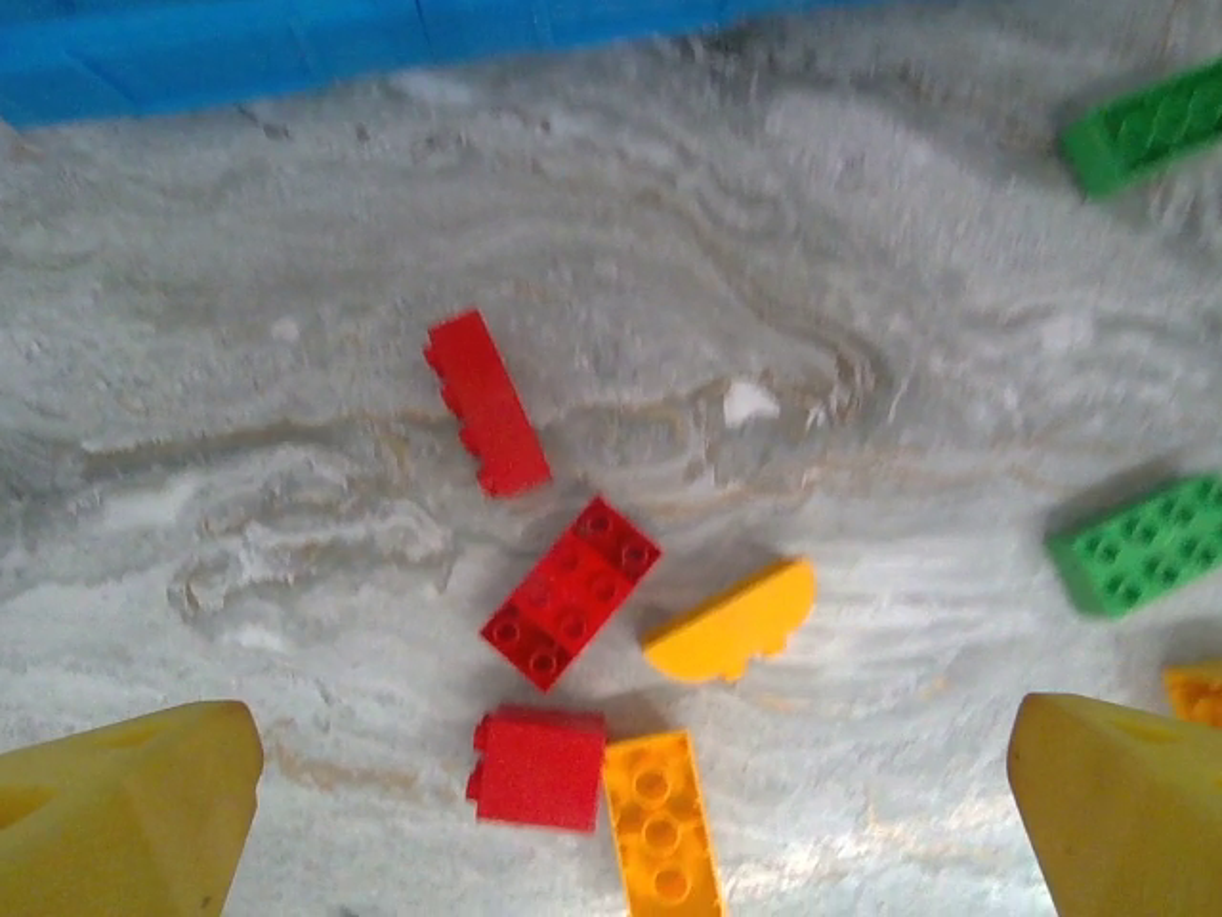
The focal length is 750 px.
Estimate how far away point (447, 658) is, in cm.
27.3
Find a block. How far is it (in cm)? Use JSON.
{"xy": [749, 621], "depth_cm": 24.7}
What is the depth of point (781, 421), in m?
0.289
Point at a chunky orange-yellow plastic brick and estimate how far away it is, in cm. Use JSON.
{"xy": [652, 782], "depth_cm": 25.3}
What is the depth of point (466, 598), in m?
0.276
